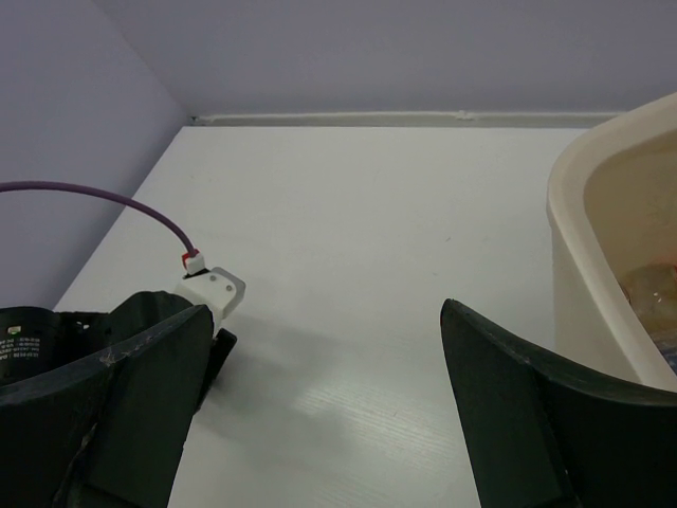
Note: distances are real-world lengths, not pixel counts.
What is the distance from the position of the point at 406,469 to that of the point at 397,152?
42.6 cm

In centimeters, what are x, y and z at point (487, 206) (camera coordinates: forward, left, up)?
(51.7, -18.2, 6.2)

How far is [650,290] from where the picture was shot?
31.0 cm

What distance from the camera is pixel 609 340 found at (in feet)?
0.550

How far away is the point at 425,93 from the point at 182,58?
18.70 inches

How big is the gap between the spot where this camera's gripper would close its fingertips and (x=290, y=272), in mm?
433

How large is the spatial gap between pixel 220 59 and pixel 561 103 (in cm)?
56.9

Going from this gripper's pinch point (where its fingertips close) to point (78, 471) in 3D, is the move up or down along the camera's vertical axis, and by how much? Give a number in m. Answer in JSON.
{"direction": "down", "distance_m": 0.019}

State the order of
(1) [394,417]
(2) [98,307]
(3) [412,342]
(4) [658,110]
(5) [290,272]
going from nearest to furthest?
(4) [658,110] < (1) [394,417] < (3) [412,342] < (5) [290,272] < (2) [98,307]

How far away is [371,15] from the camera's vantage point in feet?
1.823

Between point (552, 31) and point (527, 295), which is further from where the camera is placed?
point (552, 31)

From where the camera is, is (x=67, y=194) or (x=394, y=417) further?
(x=67, y=194)

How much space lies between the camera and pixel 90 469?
7.7 centimetres

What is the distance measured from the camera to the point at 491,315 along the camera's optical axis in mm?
444

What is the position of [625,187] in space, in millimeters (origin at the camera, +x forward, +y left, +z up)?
(221, -152, 37)

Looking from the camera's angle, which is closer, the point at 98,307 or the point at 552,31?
the point at 552,31

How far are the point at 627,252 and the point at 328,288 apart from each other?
1.099 feet

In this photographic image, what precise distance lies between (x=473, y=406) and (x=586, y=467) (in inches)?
2.06

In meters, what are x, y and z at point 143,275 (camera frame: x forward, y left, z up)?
(0.690, 0.327, -0.031)

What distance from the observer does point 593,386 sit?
7.3 centimetres

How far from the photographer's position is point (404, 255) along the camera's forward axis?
0.524m

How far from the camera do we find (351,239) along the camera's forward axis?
0.569 metres

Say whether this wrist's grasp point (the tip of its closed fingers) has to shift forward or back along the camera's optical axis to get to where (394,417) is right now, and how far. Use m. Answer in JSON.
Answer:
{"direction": "forward", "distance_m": 0.276}

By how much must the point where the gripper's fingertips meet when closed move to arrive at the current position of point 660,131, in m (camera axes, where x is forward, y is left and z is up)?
(0.049, -0.158, 0.079)

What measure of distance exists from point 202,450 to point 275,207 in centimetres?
35.4

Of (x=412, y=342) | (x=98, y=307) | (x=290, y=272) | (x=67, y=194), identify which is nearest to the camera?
(x=412, y=342)

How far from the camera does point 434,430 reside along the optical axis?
0.405 metres
